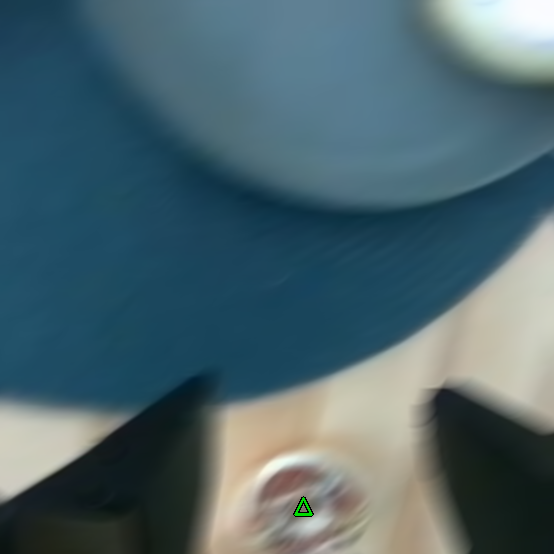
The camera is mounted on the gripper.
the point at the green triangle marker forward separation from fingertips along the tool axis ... 7.4 centimeters
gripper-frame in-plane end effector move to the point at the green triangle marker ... 0.0 centimeters left, 8.9 centimeters down
